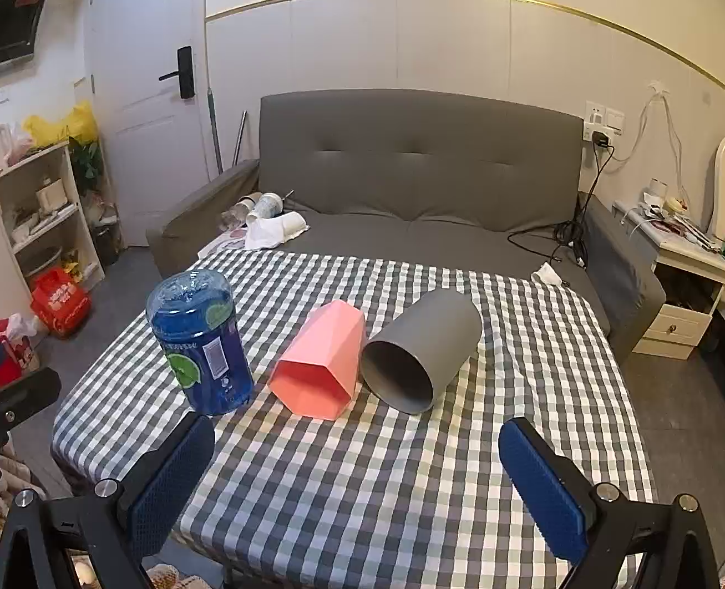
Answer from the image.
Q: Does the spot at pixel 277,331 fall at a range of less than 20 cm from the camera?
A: Nope
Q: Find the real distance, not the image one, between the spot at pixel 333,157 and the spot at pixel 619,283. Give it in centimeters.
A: 97.9
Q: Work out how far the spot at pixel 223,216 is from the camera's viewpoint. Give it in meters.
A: 1.079
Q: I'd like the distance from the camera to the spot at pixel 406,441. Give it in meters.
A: 0.242
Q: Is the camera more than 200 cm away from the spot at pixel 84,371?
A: Nope
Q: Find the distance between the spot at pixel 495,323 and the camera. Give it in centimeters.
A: 35.2
